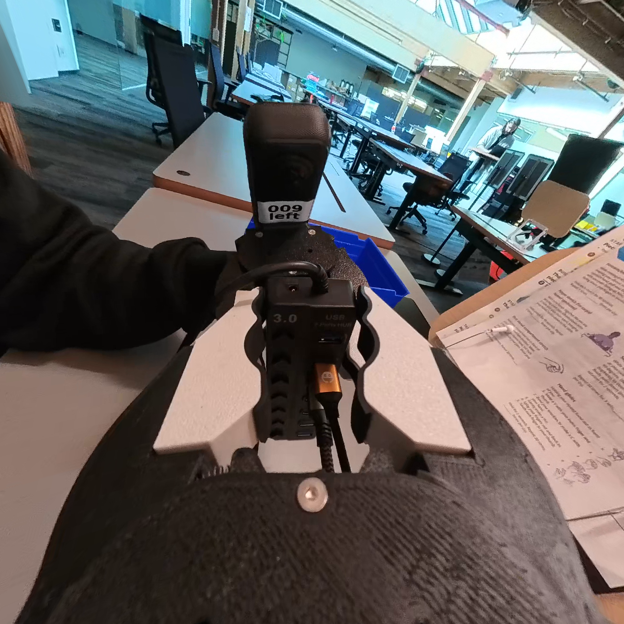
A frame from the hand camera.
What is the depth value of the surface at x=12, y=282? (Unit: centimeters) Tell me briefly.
It's roughly 25.7 cm from the lens.
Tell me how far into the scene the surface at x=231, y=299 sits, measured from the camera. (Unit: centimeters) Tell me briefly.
16.7 cm or so.
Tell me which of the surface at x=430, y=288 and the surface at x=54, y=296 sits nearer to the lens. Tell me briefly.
The nearer one is the surface at x=54, y=296.
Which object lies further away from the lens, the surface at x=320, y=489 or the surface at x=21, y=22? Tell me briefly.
Probably the surface at x=21, y=22.
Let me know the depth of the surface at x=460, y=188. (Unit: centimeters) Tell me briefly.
That's 486.3 cm.
